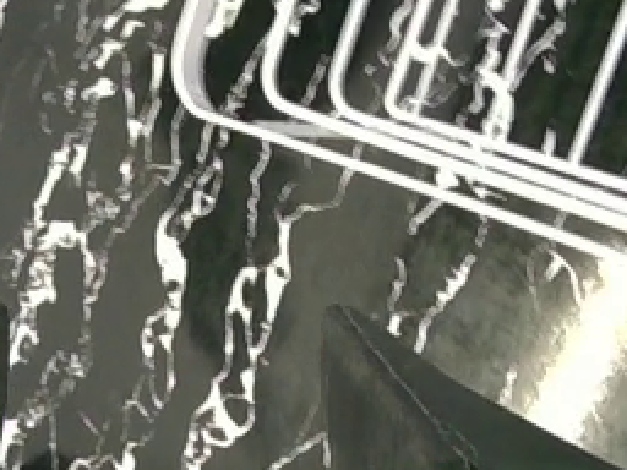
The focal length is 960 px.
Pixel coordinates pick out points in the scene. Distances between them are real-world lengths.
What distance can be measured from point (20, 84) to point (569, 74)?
12.25 inches

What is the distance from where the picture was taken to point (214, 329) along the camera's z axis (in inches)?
16.56

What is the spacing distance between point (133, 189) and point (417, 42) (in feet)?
0.531

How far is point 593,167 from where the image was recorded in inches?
13.04

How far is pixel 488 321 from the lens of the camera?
34.8cm

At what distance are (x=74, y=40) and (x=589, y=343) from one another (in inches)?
12.09

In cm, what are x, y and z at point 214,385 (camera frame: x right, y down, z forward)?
(-4.4, 6.5, 41.7)

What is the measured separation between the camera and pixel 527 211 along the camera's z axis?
13.54 inches

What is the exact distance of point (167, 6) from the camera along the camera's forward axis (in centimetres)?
45.8

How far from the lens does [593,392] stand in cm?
32.5

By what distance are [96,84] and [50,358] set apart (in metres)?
0.144

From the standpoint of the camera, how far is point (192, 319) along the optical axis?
1.408ft

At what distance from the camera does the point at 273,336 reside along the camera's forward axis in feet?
1.320

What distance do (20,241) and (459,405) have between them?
1.446 ft

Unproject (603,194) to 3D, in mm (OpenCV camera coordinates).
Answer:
(93, -14, 328)

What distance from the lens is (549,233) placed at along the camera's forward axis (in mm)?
338

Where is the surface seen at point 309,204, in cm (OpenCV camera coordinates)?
(-0.3, -1.3, 39.7)
